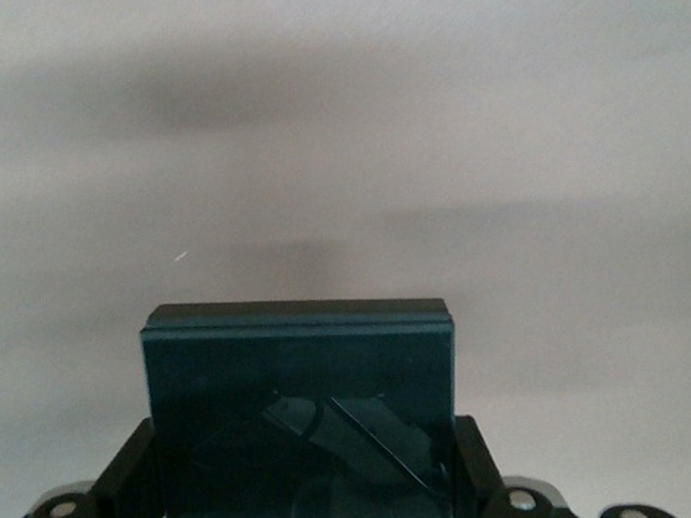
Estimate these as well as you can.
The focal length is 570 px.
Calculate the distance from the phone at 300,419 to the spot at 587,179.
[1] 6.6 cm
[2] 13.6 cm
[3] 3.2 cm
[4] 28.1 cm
[2] 13.6 cm

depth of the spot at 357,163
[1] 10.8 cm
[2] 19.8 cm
[2] 19.8 cm

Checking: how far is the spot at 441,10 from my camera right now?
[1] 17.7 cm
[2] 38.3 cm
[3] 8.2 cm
[1] 17.7 cm

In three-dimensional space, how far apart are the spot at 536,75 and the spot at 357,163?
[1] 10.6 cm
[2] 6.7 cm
[2] 6.7 cm

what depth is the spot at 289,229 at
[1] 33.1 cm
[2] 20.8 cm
[2] 20.8 cm

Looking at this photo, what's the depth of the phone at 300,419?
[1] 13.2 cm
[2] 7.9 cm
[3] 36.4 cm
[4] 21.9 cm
[1] 13.2 cm

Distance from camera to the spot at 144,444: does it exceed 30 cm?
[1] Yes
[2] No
[2] No

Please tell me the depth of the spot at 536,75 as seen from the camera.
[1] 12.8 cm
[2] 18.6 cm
[2] 18.6 cm

